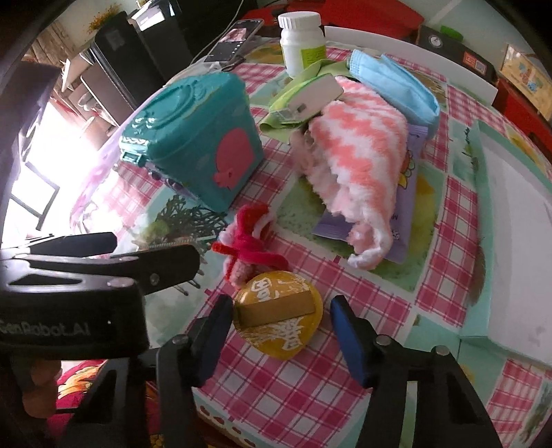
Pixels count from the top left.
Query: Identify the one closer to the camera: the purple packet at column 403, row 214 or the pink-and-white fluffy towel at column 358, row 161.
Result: The pink-and-white fluffy towel.
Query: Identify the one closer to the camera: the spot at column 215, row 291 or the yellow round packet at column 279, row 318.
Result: The yellow round packet at column 279, row 318.
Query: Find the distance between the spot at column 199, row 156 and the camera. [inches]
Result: Roughly 4.5 in.
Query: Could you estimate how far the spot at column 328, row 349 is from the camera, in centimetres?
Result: Roughly 11.6 cm.
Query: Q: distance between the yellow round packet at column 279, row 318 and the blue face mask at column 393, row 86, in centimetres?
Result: Roughly 18.5 cm.
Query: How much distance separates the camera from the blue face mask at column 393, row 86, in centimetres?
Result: Roughly 11.3 cm.
